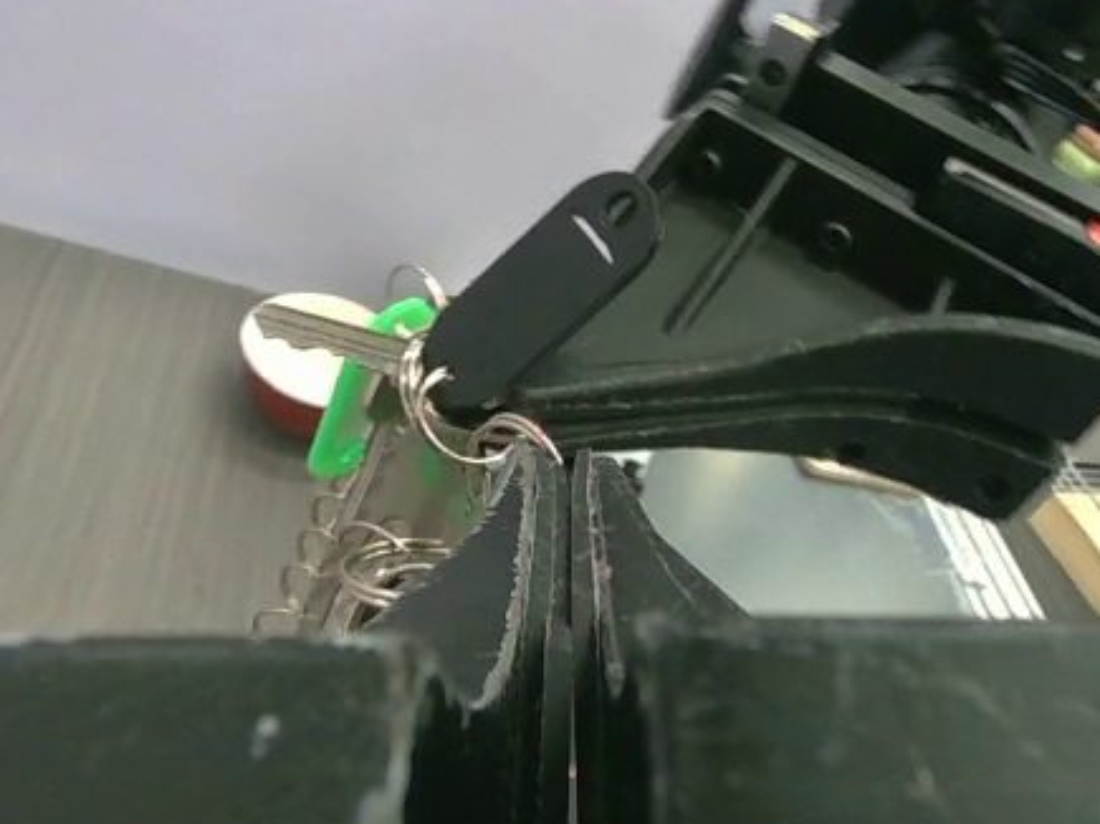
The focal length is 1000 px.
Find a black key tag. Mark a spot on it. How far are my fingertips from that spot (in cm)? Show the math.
Where the fingertips would meet: at (566, 463), depth ≈ 14.9 cm
Black key tag: at (595, 241), depth ≈ 16.5 cm
Ahead = object depth − fingertip depth = 16.5 − 14.9 = 1.6 cm
Right of the fingertips ≈ 0.4 cm
Down from the fingertips ≈ -3.5 cm
Straight-line distance = √(ahead² + right² + down²) = √(1.6² + 0.4² + (-3.5)²) = 3.9 cm
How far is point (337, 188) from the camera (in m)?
0.817
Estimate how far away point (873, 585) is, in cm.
85.1
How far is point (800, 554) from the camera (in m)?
0.842
